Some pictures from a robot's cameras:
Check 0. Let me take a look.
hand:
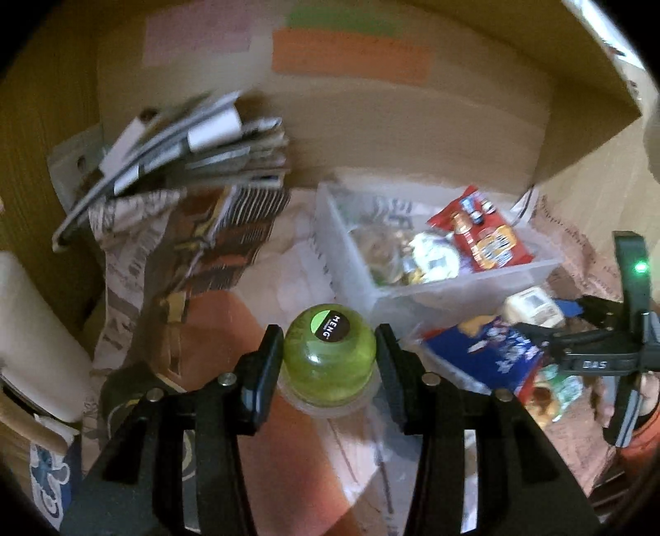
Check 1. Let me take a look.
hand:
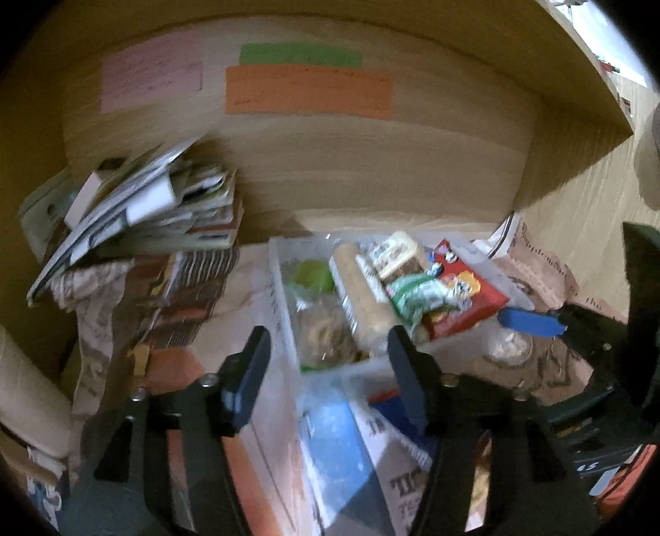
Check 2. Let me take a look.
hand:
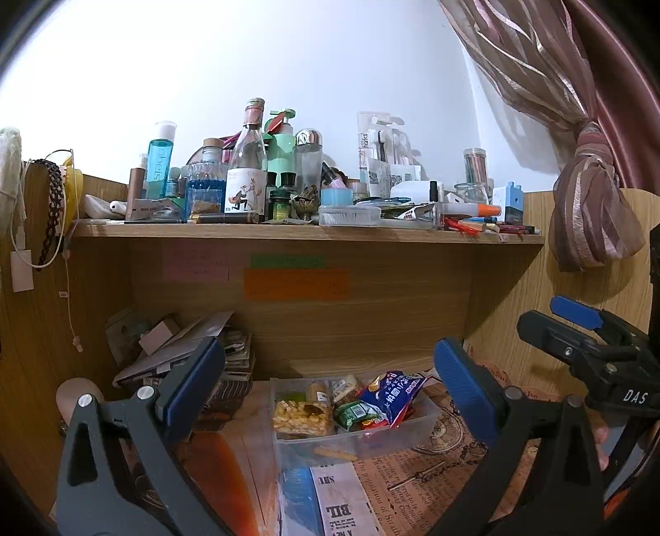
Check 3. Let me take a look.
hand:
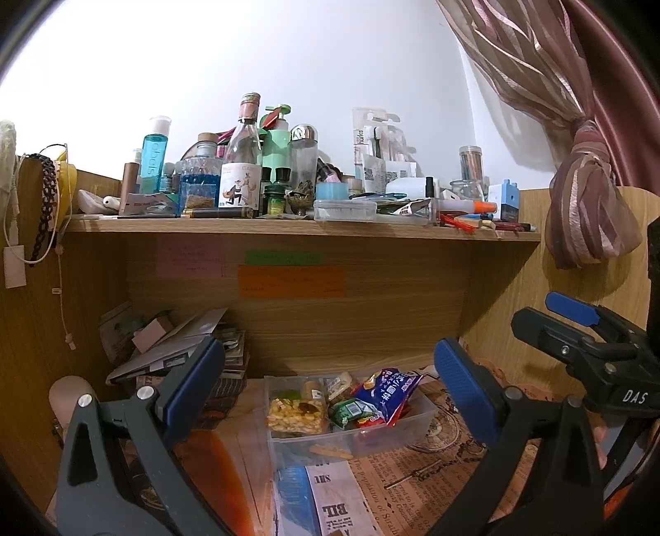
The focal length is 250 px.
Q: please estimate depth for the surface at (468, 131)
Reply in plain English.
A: Looks like 20.5in.
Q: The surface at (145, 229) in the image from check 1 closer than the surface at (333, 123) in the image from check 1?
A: yes
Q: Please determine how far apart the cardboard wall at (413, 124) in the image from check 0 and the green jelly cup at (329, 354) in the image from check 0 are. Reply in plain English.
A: About 13.5in, straight-line.
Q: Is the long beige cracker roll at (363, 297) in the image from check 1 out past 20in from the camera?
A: no
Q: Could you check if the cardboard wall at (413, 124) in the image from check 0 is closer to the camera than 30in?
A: yes
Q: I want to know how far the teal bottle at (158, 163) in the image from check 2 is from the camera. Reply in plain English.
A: Around 11.9in.
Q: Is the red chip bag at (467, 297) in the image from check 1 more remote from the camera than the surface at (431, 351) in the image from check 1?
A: yes
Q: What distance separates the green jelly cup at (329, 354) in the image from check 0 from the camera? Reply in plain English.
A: Close to 3.7in.
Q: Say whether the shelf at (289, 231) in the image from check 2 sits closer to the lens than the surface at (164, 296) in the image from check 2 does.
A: yes
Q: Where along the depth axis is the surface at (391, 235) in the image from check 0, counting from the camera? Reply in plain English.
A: 8.9in or so.
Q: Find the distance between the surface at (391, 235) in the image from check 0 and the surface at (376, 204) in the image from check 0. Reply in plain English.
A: Around 4.6in.
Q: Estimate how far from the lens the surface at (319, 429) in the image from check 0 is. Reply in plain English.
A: The surface at (319, 429) in the image from check 0 sits about 5.7in away.
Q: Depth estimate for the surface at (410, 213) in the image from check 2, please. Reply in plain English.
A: The camera is 11.5in from the surface at (410, 213) in the image from check 2.
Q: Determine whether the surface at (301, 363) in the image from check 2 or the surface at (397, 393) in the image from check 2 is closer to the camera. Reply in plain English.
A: The surface at (397, 393) in the image from check 2 is nearer.
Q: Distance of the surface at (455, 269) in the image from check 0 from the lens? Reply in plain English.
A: Estimated at 8.3in.
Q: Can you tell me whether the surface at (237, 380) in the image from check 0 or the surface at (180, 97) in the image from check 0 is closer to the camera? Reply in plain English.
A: The surface at (237, 380) in the image from check 0 is closest.
